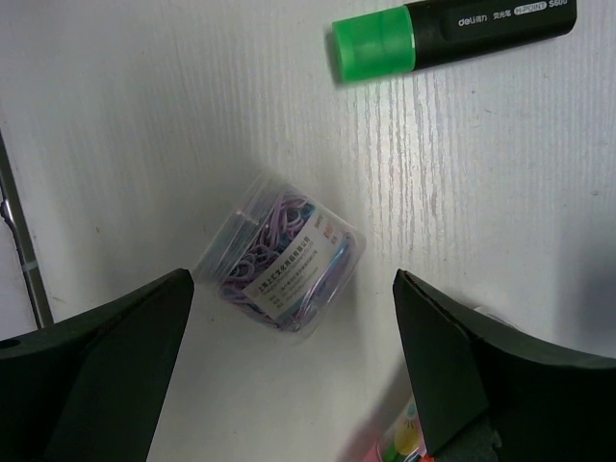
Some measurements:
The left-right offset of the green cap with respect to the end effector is 3.5 centimetres right.
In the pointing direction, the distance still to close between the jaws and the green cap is 8.4 centimetres.
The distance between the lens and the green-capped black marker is 15.9 centimetres.
